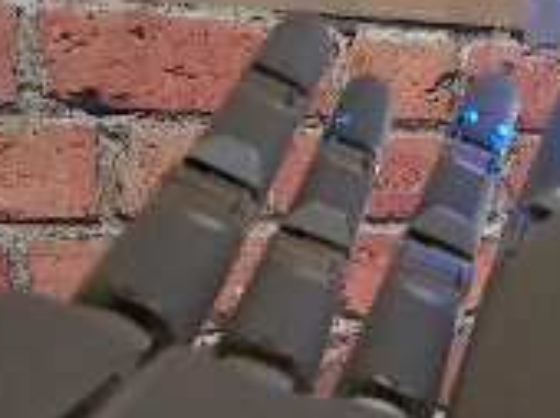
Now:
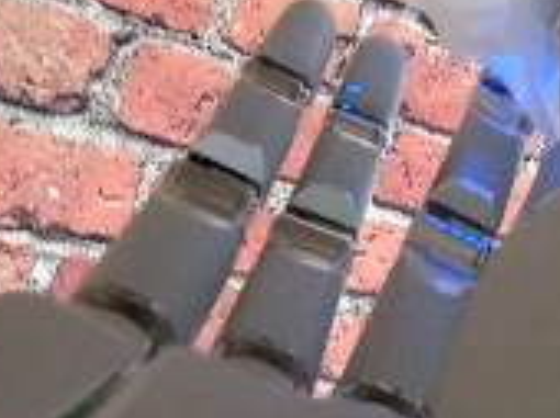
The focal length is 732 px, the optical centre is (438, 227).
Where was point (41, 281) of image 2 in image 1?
hidden
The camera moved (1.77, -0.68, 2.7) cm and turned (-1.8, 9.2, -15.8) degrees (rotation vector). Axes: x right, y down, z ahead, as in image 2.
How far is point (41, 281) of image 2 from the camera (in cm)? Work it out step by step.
Match in image 1: hidden, so can't triangulate
Estimated depth ≈ 47.0 cm
